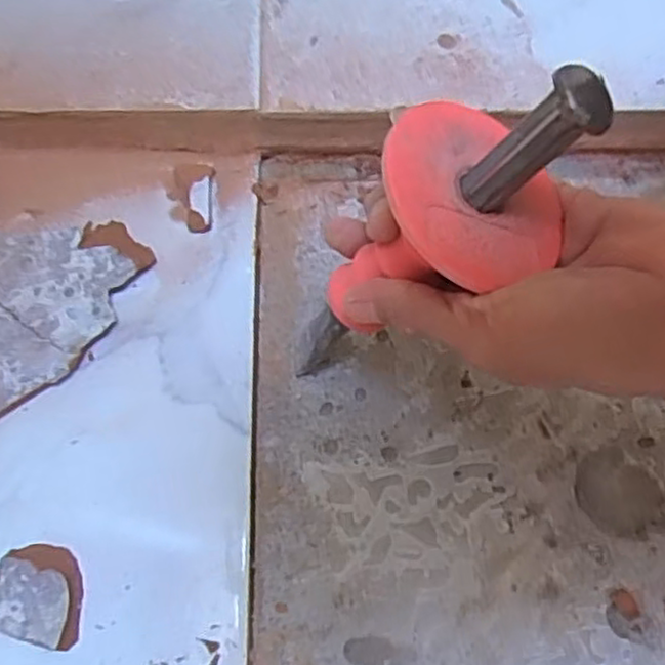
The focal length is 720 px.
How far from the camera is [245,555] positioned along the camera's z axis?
35.5 centimetres

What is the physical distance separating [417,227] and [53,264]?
233mm

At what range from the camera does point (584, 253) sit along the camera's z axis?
26.5 centimetres

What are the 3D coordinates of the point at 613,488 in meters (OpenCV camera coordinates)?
(0.148, 0.082, 0.371)

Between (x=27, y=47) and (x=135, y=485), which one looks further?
(x=27, y=47)

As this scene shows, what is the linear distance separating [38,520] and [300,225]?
21.1 centimetres

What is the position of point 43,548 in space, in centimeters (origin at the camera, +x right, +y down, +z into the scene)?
(-14.1, 10.6, 35.1)

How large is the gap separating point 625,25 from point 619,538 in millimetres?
295

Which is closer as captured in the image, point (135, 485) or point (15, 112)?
point (135, 485)

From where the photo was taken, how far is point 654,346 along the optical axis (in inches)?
8.89

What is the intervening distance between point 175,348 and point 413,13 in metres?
0.235

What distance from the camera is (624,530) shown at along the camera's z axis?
362 mm

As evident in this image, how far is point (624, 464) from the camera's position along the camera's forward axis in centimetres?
37.5

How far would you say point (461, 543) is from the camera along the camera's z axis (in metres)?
0.361

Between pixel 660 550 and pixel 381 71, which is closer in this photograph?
pixel 660 550

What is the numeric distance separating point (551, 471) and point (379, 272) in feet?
0.510

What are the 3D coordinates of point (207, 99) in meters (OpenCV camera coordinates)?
(-0.068, -0.126, 0.407)

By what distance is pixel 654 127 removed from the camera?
1.371ft

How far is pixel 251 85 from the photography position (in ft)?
1.345

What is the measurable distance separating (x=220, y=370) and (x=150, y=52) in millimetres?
182

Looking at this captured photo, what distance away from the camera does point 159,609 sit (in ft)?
1.129
